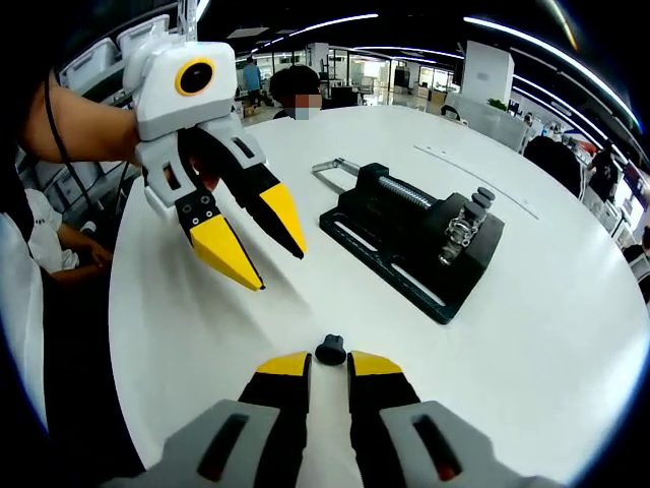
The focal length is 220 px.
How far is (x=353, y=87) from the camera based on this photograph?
3842 millimetres

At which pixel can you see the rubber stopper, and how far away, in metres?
(330, 349), 0.117 metres

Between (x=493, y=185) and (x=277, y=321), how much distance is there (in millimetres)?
405

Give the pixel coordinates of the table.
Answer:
(569, 336)

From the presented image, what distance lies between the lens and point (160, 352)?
0.381 feet

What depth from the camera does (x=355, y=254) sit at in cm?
18.4

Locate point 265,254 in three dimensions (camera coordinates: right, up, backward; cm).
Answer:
(-5.6, -0.3, -18.6)

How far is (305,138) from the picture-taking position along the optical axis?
408 mm

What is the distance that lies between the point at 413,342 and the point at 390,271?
5.8 cm

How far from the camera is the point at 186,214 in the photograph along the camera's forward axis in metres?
0.10

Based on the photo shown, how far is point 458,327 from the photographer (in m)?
0.13

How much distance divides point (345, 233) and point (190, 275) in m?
0.15

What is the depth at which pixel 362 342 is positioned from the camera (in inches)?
5.19

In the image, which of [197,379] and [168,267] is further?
[168,267]

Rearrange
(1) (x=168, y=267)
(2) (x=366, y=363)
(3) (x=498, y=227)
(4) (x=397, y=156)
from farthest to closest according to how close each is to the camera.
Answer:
(4) (x=397, y=156)
(1) (x=168, y=267)
(3) (x=498, y=227)
(2) (x=366, y=363)

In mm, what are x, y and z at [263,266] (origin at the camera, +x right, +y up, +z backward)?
(-55, -13, -177)

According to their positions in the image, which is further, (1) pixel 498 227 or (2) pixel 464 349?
(1) pixel 498 227

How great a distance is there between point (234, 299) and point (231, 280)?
0.79 inches

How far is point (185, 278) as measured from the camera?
0.17 meters
